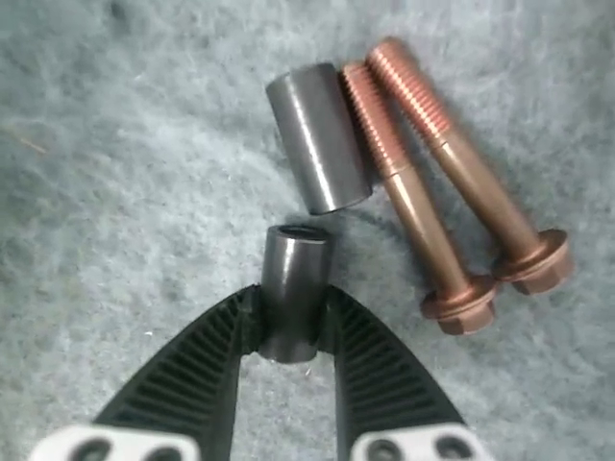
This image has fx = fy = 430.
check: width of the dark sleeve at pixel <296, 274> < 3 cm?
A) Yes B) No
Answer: A
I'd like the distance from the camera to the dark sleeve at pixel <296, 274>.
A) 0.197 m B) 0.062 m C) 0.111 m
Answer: C
